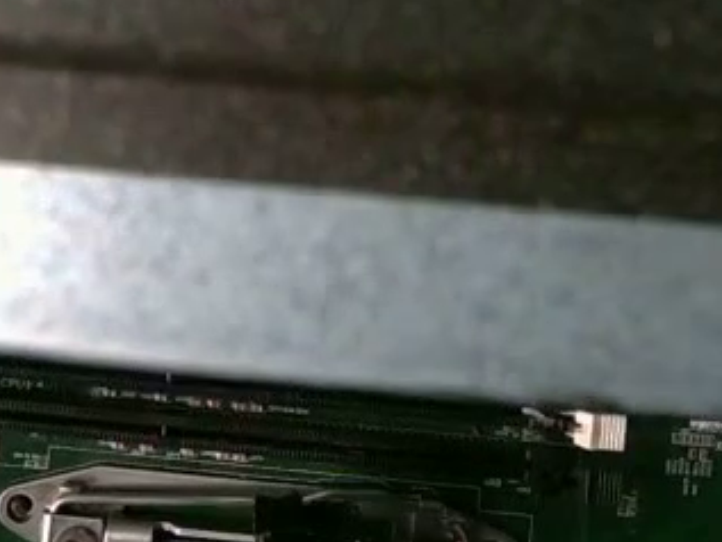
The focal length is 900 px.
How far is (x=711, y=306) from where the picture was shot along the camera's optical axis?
0.033 meters

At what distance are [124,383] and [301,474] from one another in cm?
3.9

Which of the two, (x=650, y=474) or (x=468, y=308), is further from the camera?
(x=650, y=474)

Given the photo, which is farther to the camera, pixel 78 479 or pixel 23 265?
pixel 78 479

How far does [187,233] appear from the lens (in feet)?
0.101

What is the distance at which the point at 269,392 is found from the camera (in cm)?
17.9

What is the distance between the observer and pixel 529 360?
0.108 feet

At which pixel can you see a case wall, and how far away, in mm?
(256, 44), 29 mm

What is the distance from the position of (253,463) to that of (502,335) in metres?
0.154

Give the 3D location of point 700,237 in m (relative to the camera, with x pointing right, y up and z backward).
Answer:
(0.012, 0.001, -0.033)

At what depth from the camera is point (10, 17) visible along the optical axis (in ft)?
0.093

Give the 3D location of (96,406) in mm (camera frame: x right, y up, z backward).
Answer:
(-52, -27, -176)

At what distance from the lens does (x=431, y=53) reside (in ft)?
0.099

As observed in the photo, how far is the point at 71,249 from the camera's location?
3.0cm

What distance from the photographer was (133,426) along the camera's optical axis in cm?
17.7

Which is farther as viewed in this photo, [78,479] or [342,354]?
[78,479]
